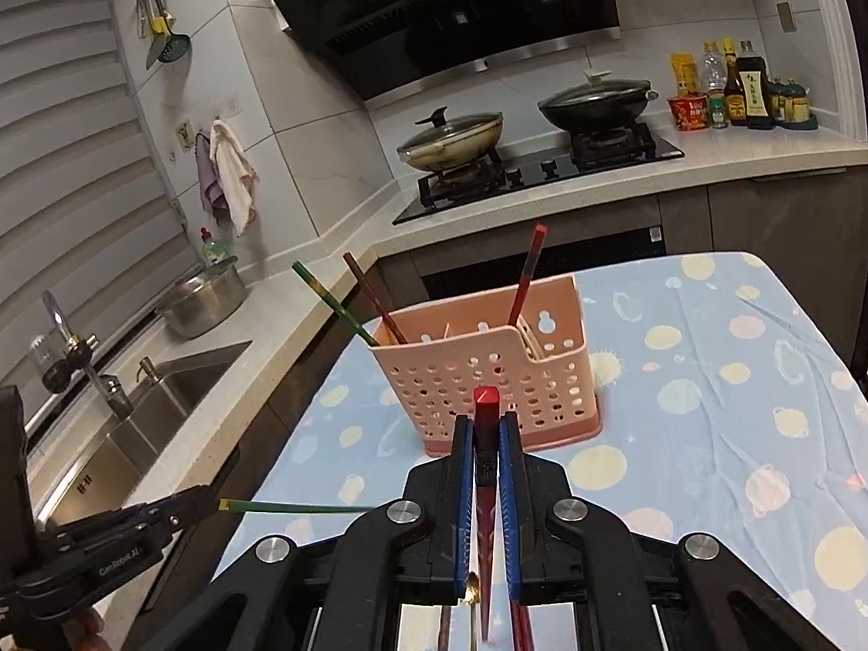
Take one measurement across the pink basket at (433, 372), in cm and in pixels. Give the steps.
Physical span ~ 17.8 cm
Opposite edges: (396, 393), (588, 354)
Span in the image = sqrt((588 - 396)**2 + (393 - 354)**2) = 196 px
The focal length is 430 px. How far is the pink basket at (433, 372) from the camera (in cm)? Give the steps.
Depth = focal length * physical span / span in the image = 430 * 17.8 / 196 = 39.1 cm
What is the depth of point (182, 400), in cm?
80.3
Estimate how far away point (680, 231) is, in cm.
87.8
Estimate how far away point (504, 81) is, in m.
1.252
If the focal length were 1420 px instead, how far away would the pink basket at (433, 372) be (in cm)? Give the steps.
Depth = focal length * physical span / span in the image = 1420 * 17.8 / 196 = 129.0 cm
